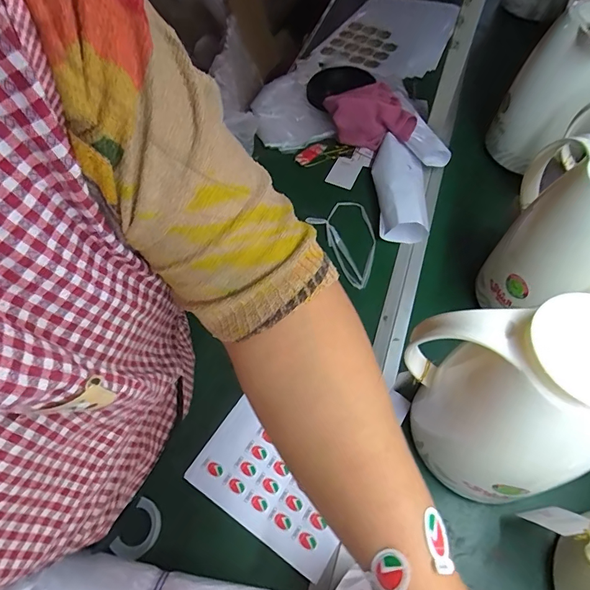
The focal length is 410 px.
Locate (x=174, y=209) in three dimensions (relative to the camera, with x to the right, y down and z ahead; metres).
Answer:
(-0.066, -0.047, 0.224)

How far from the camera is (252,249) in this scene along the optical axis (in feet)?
0.826

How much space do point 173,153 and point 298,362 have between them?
138 millimetres

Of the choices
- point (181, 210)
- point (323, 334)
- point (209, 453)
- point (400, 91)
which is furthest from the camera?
point (400, 91)

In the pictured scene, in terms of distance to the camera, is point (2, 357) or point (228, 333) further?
point (228, 333)

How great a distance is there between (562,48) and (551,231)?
328 mm

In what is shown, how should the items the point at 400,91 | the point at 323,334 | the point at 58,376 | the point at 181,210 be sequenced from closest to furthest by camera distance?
the point at 58,376 → the point at 181,210 → the point at 323,334 → the point at 400,91

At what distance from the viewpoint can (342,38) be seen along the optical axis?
3.173 feet

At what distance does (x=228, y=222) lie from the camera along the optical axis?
0.782 ft

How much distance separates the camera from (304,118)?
31.40 inches

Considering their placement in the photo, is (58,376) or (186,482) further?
(186,482)

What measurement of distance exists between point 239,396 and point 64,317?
0.334 metres

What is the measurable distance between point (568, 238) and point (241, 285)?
1.317ft

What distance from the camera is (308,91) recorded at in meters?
0.825

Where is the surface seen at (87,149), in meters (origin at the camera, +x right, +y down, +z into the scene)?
(-0.095, -0.067, 0.187)

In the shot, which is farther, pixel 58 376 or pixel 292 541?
pixel 292 541

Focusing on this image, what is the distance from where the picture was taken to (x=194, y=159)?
0.718 feet

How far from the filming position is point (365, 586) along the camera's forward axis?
315mm

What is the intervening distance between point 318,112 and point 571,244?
51.6 centimetres

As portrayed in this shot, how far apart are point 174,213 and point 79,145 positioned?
2.21 inches

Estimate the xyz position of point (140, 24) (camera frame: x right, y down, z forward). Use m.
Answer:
(-0.072, -0.126, 0.191)

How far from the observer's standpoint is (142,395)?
29.1 cm

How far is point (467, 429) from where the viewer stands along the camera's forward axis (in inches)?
16.11
